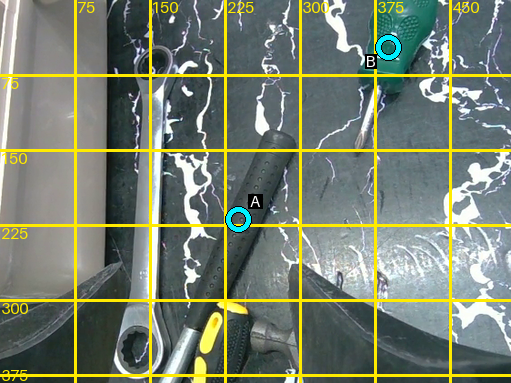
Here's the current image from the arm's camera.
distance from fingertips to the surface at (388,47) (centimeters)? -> 16.4
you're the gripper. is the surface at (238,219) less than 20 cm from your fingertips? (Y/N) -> Y
